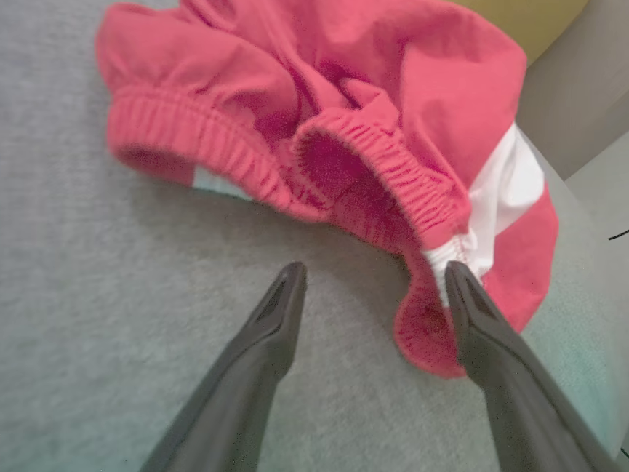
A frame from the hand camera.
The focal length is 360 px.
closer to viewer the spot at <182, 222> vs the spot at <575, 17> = The spot at <182, 222>.
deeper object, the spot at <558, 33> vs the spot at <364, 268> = The spot at <558, 33>.
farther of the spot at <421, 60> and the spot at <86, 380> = The spot at <421, 60>.
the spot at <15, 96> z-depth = 0.118 metres.
